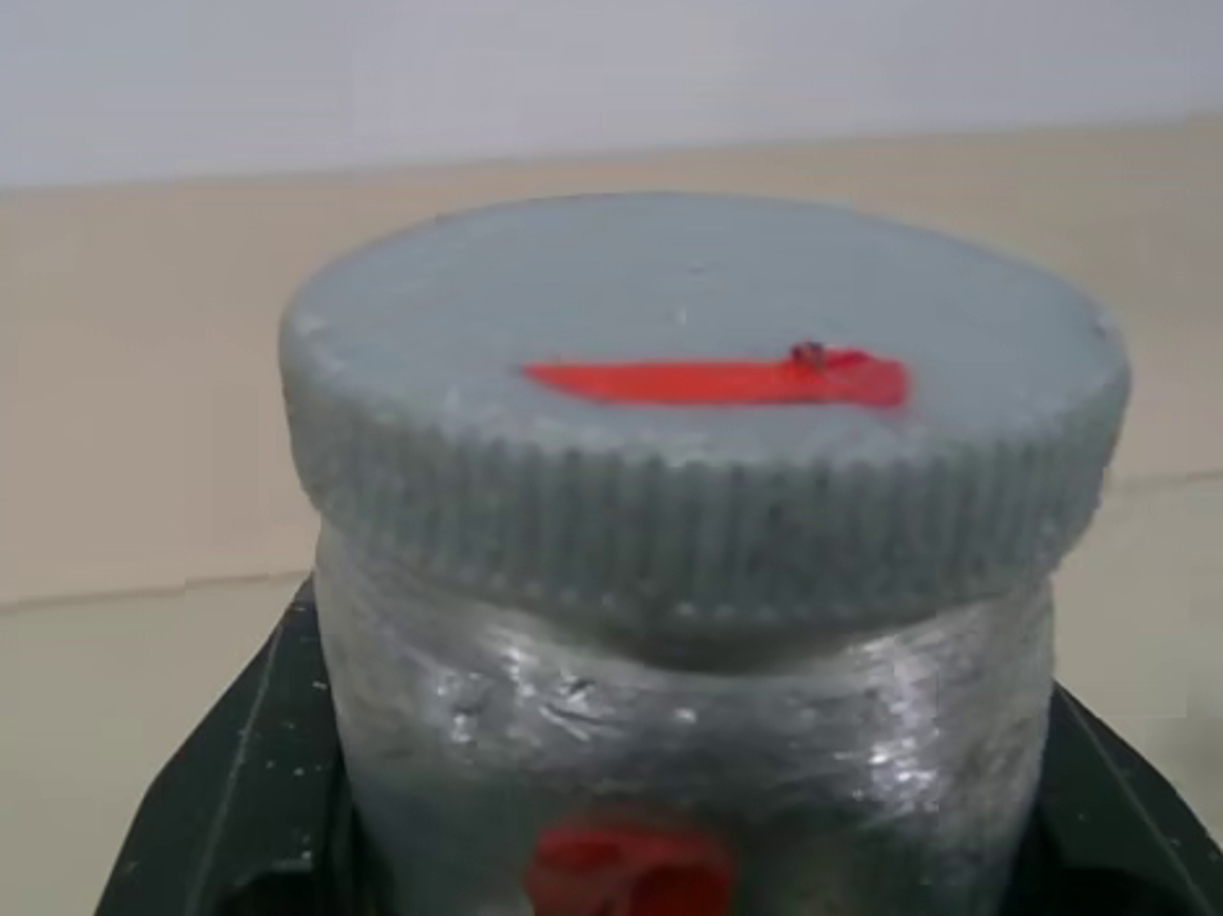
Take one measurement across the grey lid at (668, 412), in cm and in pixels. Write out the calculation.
Actual span: about 4.6 cm
Endpoints: (288, 412), (1122, 412)
Apparent span = 1122 - 288 = 834 px
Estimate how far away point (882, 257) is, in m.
0.069
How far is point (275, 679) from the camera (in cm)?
7.2
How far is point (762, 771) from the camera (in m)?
0.054
